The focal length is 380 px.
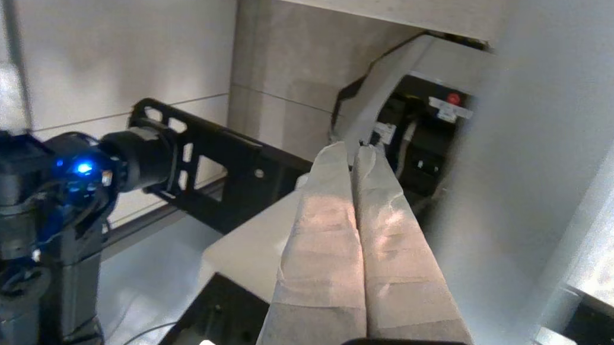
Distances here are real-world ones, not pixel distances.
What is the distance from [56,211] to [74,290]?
137mm

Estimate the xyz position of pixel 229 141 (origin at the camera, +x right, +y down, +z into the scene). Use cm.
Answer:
(-10.3, -4.1, 51.4)

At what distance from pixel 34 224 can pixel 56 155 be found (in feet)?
0.29

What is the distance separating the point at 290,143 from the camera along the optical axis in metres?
1.25

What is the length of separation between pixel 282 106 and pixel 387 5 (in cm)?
83.4

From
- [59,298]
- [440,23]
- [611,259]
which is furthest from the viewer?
[611,259]

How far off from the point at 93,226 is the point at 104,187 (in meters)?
0.06

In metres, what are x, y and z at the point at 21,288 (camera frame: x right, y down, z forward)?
(-0.335, 0.137, 0.446)

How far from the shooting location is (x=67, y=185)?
1.413 feet

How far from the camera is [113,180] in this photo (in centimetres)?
47.5

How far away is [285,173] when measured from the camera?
1.605 ft

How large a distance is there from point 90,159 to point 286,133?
839 mm

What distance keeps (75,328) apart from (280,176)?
1.231 ft

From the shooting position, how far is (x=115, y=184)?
0.48m

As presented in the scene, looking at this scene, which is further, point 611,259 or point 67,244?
point 611,259

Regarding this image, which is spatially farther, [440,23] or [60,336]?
[60,336]

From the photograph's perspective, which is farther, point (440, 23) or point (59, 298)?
point (59, 298)

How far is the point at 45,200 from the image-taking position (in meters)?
0.42

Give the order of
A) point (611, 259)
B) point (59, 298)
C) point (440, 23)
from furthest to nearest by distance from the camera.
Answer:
point (611, 259) > point (59, 298) > point (440, 23)

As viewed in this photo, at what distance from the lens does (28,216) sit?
418mm

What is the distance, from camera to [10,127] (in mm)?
391

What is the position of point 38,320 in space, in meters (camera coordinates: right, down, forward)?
(-0.351, 0.194, 0.497)

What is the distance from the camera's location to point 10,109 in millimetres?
385
